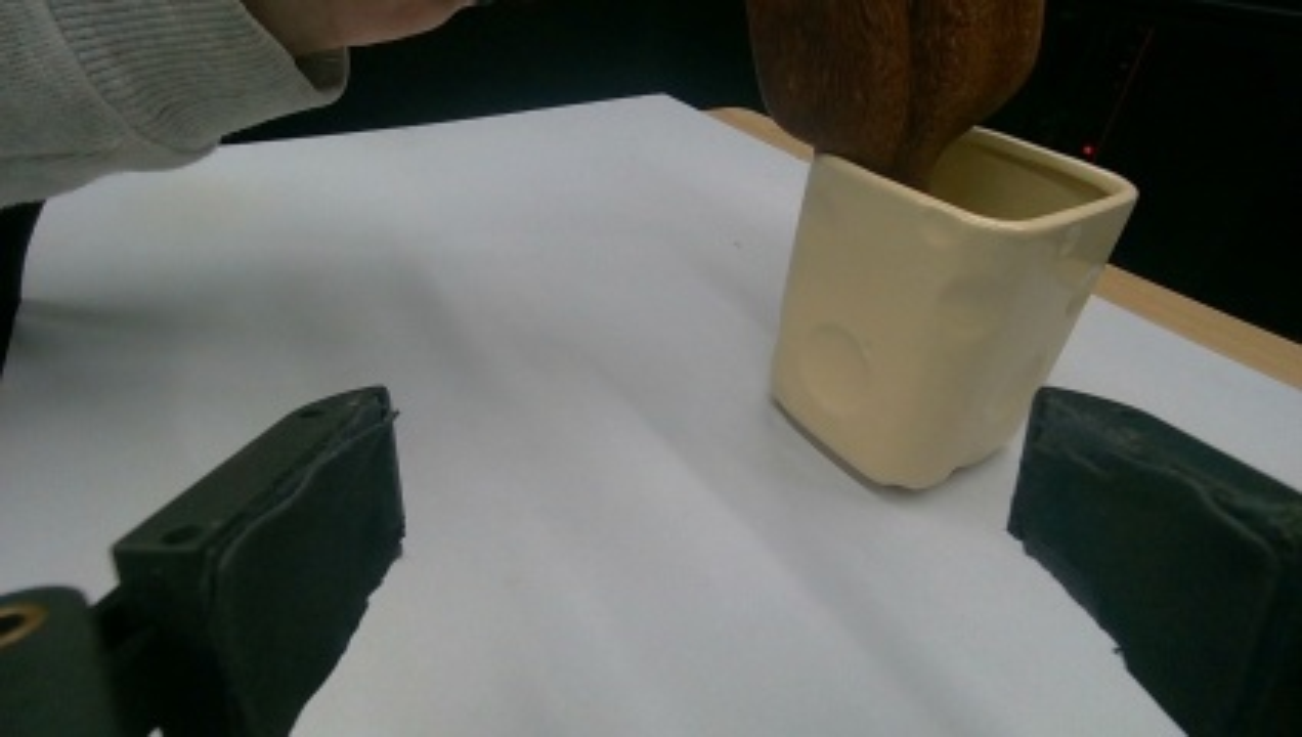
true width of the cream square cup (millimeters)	99
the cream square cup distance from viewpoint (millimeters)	192
